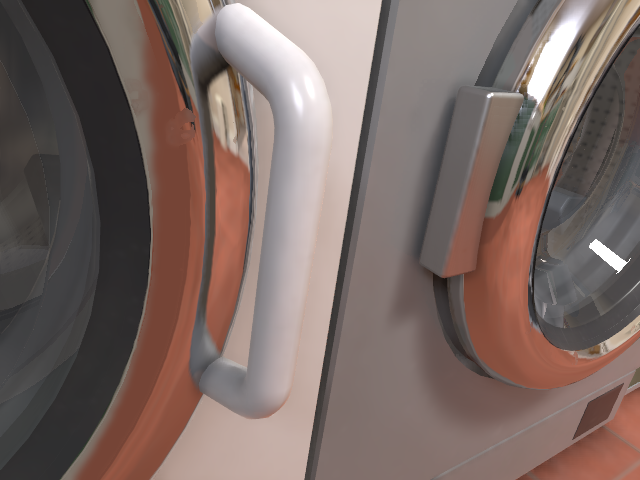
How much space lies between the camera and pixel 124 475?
0.22 metres

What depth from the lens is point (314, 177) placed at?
6.10 inches

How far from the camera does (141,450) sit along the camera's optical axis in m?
0.22

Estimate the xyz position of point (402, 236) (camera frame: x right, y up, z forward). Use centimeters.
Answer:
(5.5, 0.2, 32.9)

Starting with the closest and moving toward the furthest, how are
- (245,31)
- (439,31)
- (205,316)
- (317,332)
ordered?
(245,31), (205,316), (439,31), (317,332)

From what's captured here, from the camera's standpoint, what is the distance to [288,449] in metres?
0.35

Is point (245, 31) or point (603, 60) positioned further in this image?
point (603, 60)

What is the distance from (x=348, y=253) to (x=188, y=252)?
138 millimetres

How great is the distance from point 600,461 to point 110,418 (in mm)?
755

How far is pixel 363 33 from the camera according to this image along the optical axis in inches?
9.86

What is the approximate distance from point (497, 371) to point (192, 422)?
0.833 feet

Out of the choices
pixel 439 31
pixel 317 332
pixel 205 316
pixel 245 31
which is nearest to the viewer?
pixel 245 31

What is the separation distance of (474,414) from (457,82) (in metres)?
0.34

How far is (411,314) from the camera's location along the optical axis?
369mm

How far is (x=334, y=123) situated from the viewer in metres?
0.26

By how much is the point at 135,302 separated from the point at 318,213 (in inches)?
3.45

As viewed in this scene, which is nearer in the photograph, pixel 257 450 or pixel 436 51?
pixel 436 51

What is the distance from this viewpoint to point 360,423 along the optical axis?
0.39 m

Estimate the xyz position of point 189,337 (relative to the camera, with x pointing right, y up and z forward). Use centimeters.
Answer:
(-5.4, -4.1, 20.7)

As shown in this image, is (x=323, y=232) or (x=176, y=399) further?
(x=323, y=232)

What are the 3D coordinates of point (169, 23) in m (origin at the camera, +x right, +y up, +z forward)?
(-0.047, 0.068, 0.155)

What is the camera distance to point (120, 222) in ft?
0.62

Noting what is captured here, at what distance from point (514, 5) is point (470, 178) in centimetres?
10.9
